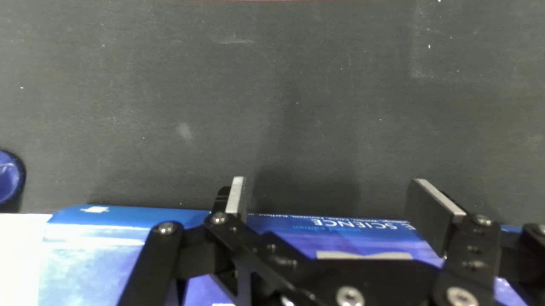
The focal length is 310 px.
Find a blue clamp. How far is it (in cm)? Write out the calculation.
Pixel: (9, 176)
Endpoints: (12, 153), (12, 212)
Size in the image = 212 - 153 = 59 px
Real size: about 3.3 cm
Depth = focal length * real size / size in the image = 310 * 3.3 / 59 = 17.3 cm
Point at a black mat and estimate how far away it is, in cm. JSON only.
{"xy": [298, 106], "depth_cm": 18.7}
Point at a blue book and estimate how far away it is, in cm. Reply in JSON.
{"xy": [349, 244], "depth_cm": 15.5}
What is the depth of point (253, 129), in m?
0.185
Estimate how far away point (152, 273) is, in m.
0.085
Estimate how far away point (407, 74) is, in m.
0.192
